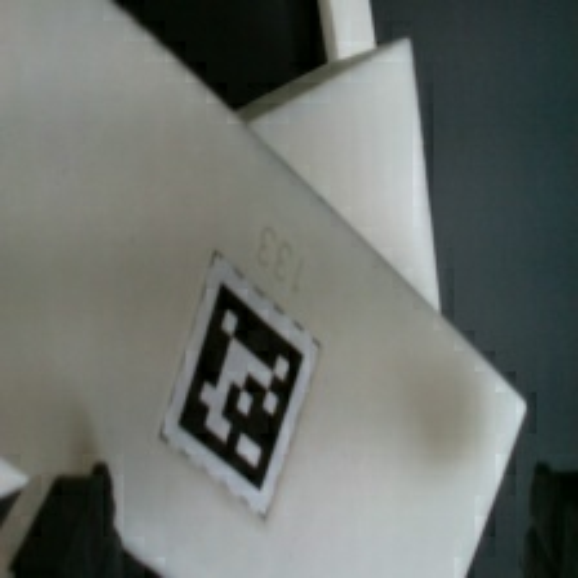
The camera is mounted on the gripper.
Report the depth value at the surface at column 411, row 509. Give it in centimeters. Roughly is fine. 10
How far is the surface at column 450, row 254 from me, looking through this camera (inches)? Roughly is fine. 11
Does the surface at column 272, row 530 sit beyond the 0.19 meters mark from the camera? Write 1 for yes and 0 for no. 0
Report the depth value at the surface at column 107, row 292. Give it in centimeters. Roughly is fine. 8
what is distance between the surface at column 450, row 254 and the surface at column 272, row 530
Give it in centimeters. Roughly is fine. 21
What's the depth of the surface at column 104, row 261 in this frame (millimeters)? 82
